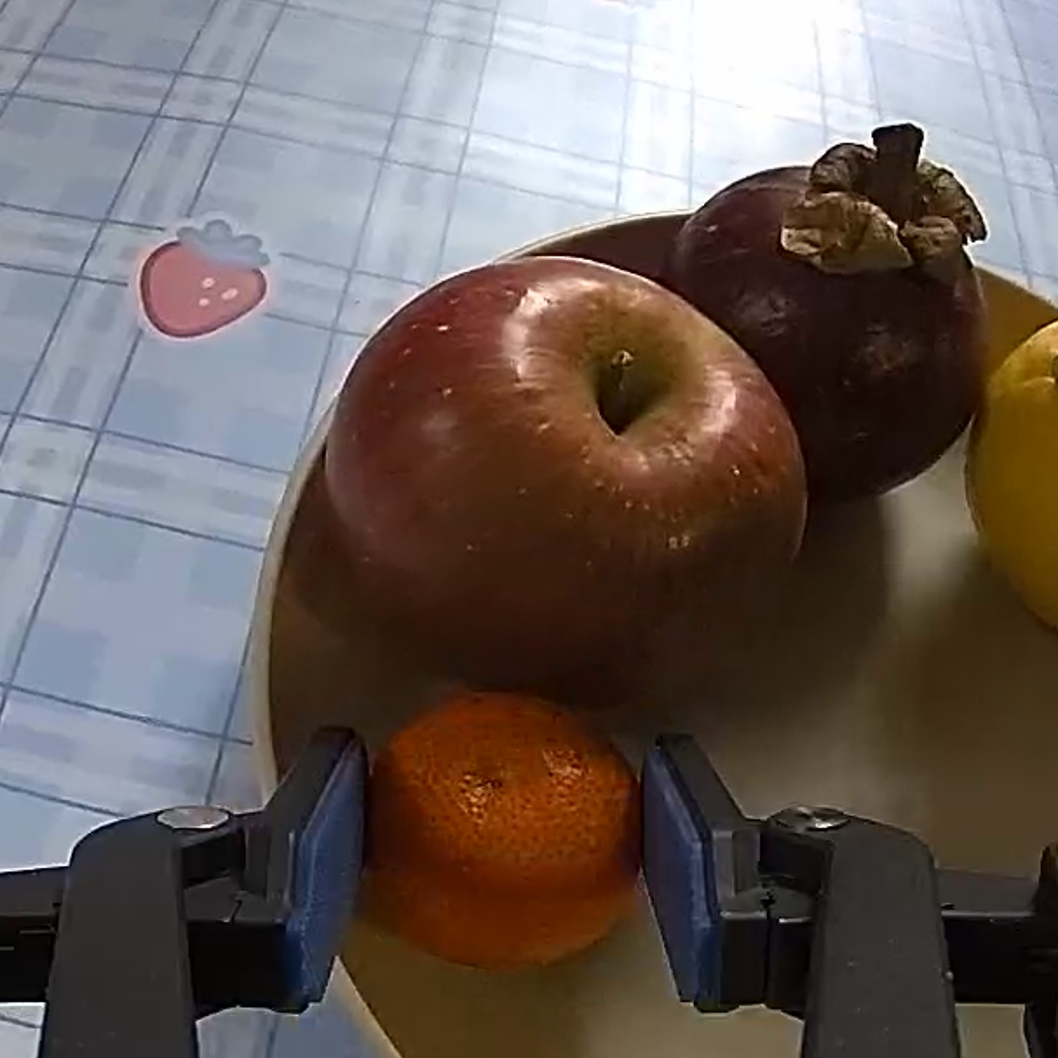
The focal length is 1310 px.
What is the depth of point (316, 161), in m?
0.25
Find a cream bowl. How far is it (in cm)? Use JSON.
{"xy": [891, 736], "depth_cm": 18.2}
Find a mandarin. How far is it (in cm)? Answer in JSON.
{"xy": [504, 821], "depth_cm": 12.4}
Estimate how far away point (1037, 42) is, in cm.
34.7
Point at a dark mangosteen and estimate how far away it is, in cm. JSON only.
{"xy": [828, 316], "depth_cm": 17.6}
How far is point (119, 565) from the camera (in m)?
0.19
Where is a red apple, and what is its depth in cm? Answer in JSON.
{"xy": [565, 473], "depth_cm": 14.2}
